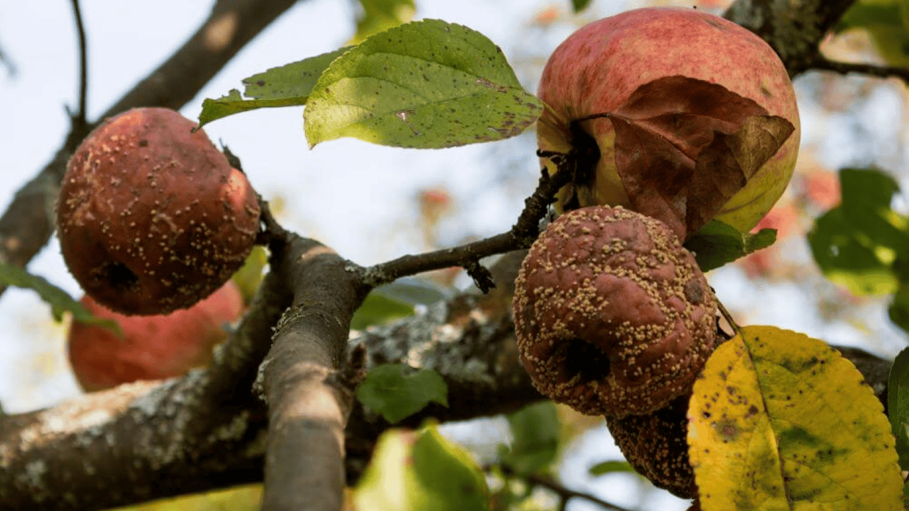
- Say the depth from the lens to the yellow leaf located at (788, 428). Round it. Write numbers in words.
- Forty centimetres
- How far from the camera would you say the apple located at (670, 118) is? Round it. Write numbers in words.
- Forty-three centimetres
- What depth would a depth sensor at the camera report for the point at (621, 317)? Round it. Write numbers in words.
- Thirty-nine centimetres
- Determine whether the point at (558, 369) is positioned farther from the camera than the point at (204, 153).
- No
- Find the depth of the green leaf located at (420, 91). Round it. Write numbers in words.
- Forty-one centimetres
